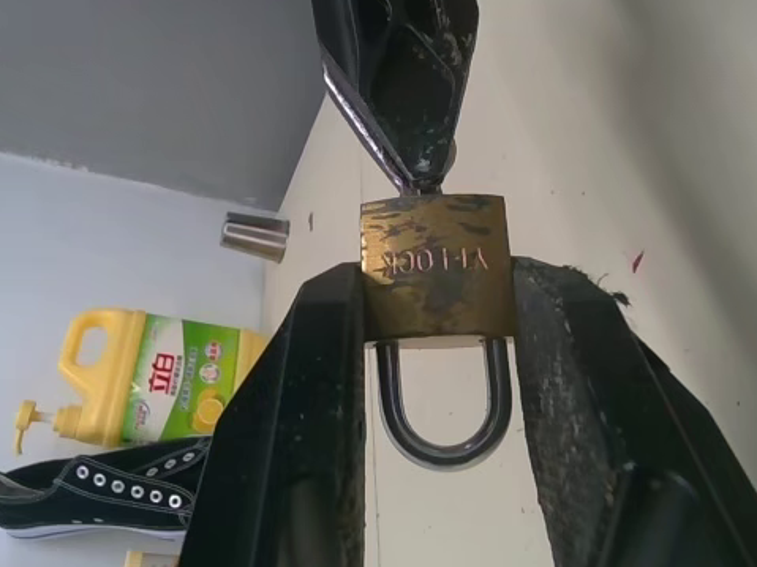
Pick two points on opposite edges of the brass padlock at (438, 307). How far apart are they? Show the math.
Actual size ≈ 4.4 cm
Opposite edges: (433, 194), (447, 467)
Size in pixels = sqrt((447 - 433)^2 + (467 - 194)^2) = 273 px
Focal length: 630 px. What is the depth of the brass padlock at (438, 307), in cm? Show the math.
Depth = focal length * actual size / size in pixels = 630 * 4.4 / 273 = 10.2 cm
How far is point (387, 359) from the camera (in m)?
0.100
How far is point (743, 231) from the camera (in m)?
0.145
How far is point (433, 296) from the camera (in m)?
0.094
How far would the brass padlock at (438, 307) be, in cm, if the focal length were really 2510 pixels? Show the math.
Depth = focal length * actual size / size in pixels = 2510 * 4.4 / 273 = 40.5 cm
